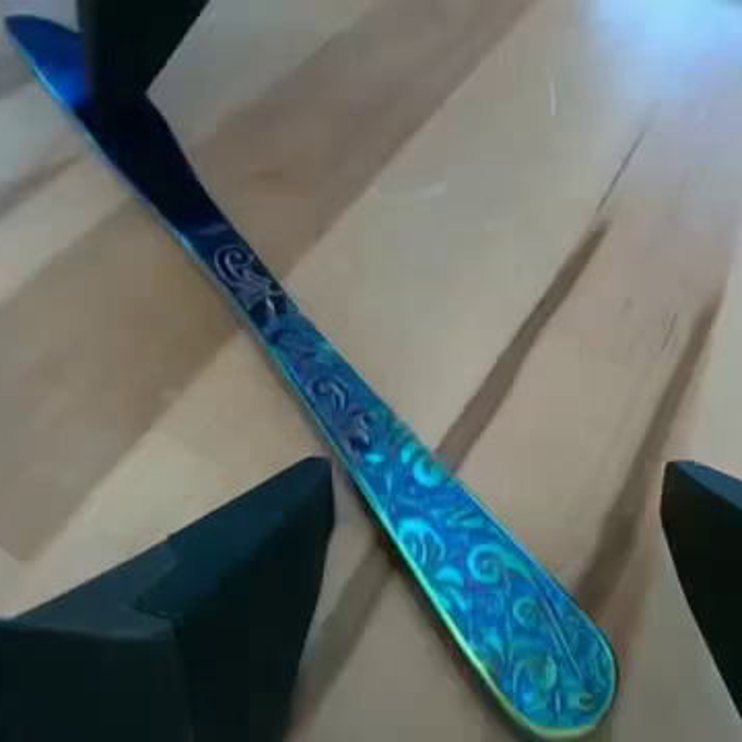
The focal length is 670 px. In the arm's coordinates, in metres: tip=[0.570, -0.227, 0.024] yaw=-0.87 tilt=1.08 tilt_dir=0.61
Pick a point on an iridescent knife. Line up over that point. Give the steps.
Iridescent knife: at (534, 648)
Spot straight below the gripper: (469, 521)
Error right in the picture ≈ 0.010 m
Error up in the picture ≈ -0.020 m
Picture right, in the arm's axes = (cos(yaw), sin(yaw)) = (cos(-0.87), sin(-0.87)) = (0.645, -0.764)
Picture up, in the arm's axes = (-sin(yaw), cos(yaw)) = (0.764, 0.645)
Move = error right · picture right + error up · picture up = 0.010 · (0.645, -0.764) + (-0.020) · (0.764, 0.645) = (-0.009, -0.021) m
Goal = tip + move = (0.570, -0.227) + (-0.009, -0.021) = (0.561, -0.248) m
Length of the move = √((-0.009)² + (-0.021)²) = 0.023 m
Already lined up (within 0.02 m)? 0.023 ≥ 0.02, so no
